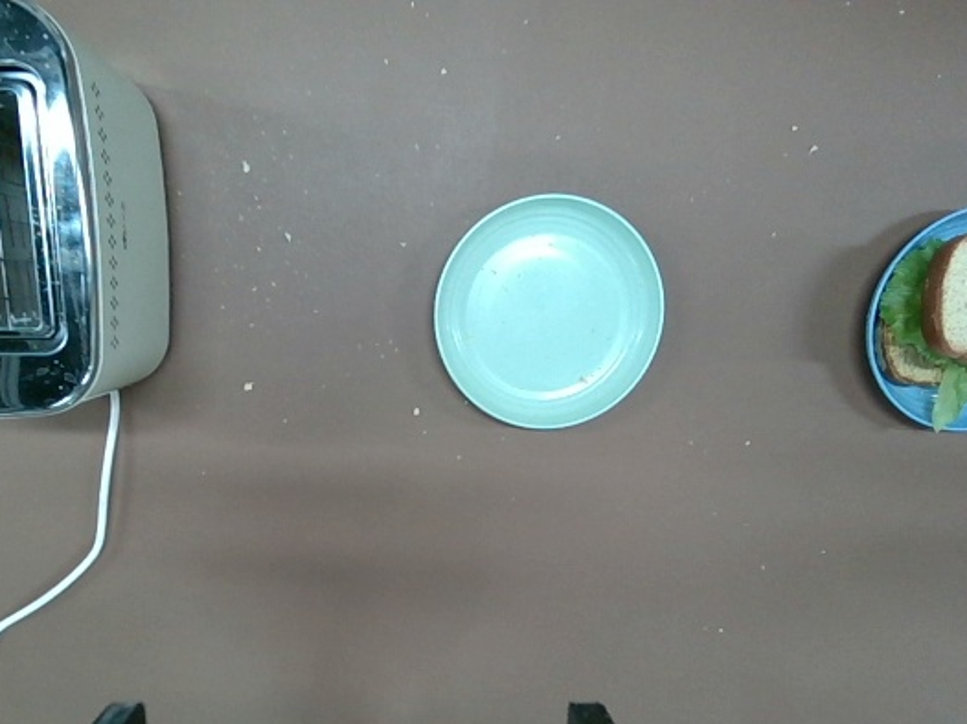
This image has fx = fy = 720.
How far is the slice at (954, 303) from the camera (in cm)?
57.0
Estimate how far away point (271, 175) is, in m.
0.59
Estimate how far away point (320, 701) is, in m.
0.71
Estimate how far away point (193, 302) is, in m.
0.61
